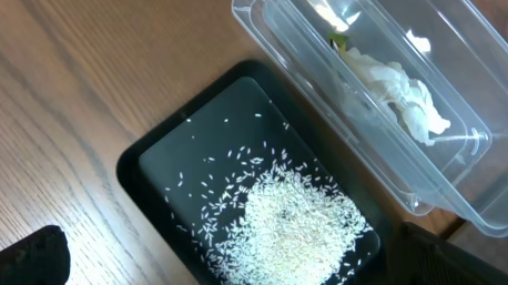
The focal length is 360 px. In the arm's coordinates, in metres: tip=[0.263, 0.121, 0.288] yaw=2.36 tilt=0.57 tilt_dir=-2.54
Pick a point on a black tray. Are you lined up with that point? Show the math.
Black tray: pixel (243, 113)
Where the gripper would land: (190, 176)
Offset right in the image ≈ 0.056 m
Offset up in the image ≈ 0.068 m
Image right, in the arm's axes = (cos(yaw), sin(yaw)) = (cos(2.36), sin(2.36)) = (-0.710, 0.704)
Image up, in the arm's axes = (-sin(yaw), cos(yaw)) = (-0.704, -0.710)
Move = offset right · image right + offset up · image up = 0.056 · (-0.710, 0.704) + 0.068 · (-0.704, -0.710) = (-0.088, -0.009) m
Goal = tip + move = (0.263, 0.121) + (-0.088, -0.009) = (0.175, 0.112) m
Length of the move = √((-0.088)² + (-0.009)²) = 0.088 m
Lined up (within 0.02 m)? 0.088 ≥ 0.02, so no
